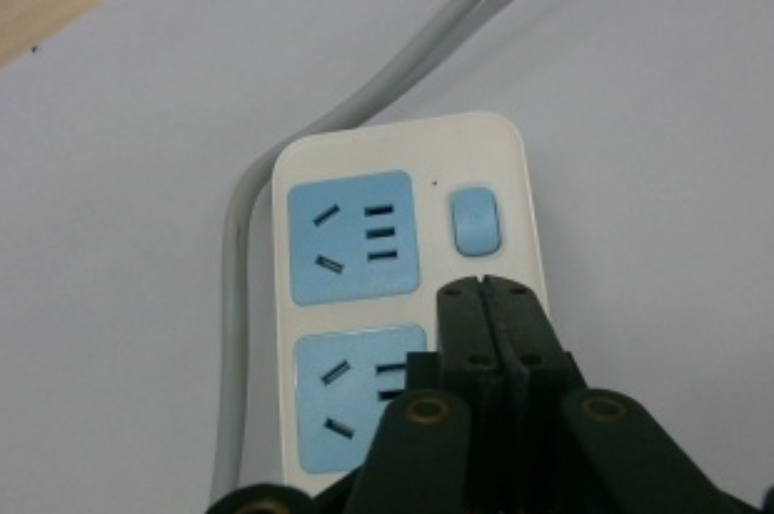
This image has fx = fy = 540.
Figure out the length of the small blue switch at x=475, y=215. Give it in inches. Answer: At its longest, the small blue switch at x=475, y=215 measures roughly 0.7 inches.
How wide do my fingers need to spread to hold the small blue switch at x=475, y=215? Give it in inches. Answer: From the image, the width of the small blue switch at x=475, y=215 is estimated at 0.4 inches.
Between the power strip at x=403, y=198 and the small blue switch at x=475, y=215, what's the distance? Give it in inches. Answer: The actual distance between the power strip at x=403, y=198 and the small blue switch at x=475, y=215 is close to 0.8 inches.
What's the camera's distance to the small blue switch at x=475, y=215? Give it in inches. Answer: Measured from the camera, the small blue switch at x=475, y=215 is 5.6 inches away.
